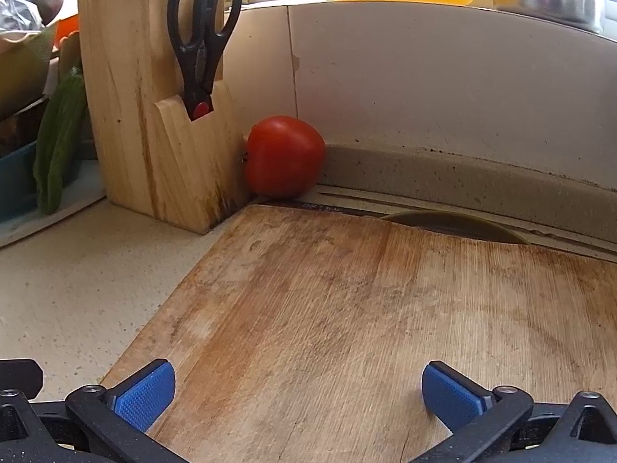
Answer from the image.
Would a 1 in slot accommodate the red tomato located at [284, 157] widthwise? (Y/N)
N
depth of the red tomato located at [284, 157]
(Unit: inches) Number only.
12.4
